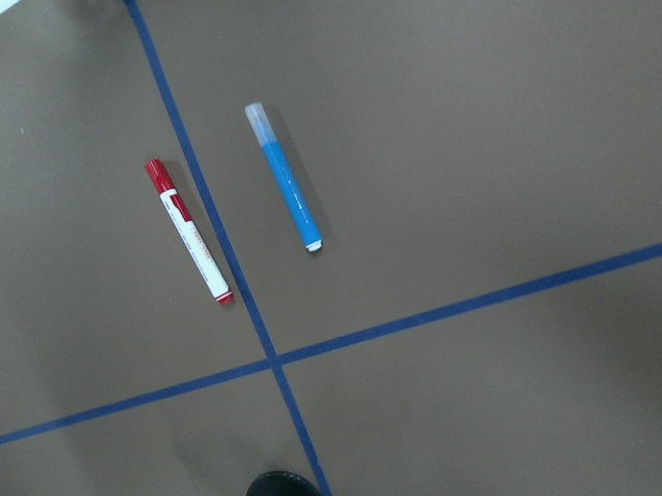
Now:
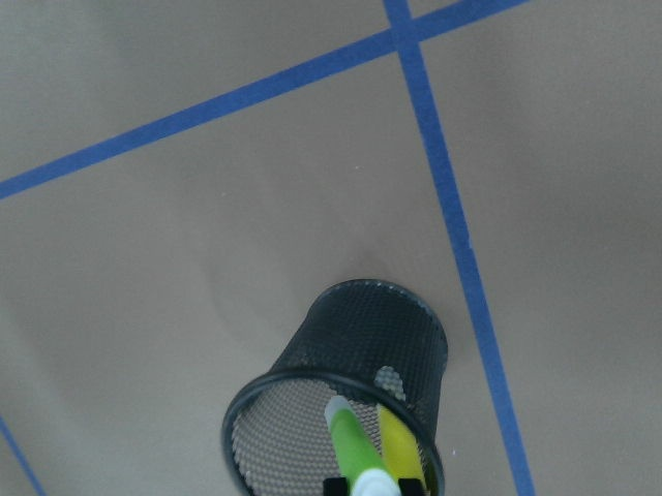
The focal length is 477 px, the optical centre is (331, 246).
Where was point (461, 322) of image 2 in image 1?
out of view
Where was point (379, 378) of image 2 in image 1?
out of view
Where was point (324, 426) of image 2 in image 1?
out of view
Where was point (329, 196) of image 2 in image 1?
[216, 470]
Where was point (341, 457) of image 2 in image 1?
out of view
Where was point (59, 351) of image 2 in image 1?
out of view
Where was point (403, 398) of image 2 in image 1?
out of view
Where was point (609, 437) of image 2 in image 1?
out of view
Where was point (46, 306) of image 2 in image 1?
out of view
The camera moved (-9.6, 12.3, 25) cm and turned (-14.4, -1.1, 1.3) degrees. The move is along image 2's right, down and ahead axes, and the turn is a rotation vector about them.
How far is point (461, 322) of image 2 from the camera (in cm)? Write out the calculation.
Match in image 1: out of view, so can't triangulate
Depth by eye ≈ 25.1 cm
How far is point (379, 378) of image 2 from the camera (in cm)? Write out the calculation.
Match in image 1: out of view, so can't triangulate
Depth by eye ≈ 18.9 cm
